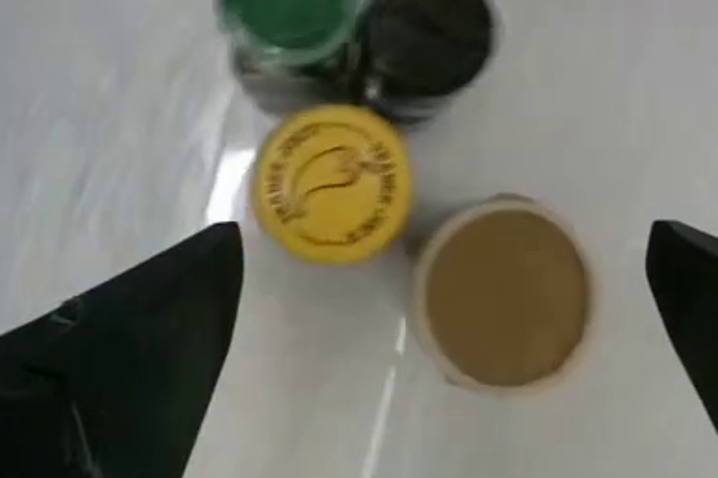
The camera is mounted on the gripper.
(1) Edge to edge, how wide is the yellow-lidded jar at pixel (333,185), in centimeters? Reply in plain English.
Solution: Around 5 centimetres across.
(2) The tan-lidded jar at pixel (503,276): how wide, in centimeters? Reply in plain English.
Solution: 5 centimetres wide.
